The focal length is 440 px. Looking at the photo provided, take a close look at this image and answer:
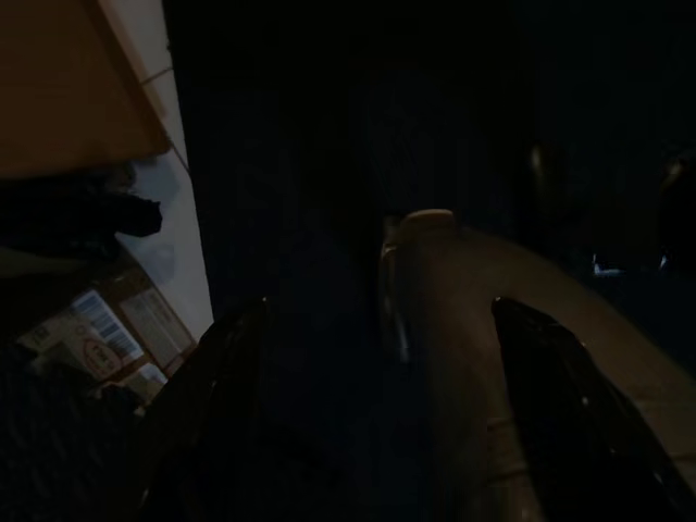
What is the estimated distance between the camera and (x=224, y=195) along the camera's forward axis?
61.8 cm

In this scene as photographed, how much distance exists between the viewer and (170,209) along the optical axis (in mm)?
621

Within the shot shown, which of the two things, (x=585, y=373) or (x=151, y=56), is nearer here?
(x=585, y=373)

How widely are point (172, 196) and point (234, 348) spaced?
1.925 ft

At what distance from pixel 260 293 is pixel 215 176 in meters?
0.180

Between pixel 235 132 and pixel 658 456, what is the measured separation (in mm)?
602

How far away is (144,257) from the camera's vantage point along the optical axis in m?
0.629

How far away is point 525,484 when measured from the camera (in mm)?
97

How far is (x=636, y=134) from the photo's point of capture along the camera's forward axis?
593 millimetres

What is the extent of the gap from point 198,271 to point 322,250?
18.6cm

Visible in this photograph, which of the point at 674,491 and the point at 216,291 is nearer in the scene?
the point at 674,491

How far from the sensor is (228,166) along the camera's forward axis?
60.7 cm

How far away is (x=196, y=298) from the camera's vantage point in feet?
2.145

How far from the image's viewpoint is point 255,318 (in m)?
0.099

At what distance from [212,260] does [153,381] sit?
7.23 inches

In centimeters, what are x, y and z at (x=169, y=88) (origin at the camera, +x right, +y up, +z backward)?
(-24.9, 24.3, -59.7)

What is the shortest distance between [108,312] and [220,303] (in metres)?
0.155

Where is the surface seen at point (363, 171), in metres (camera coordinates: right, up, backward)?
(0.021, 0.130, -0.610)

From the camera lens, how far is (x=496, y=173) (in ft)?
2.025

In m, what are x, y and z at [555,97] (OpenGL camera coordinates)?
(0.280, 0.226, -0.582)
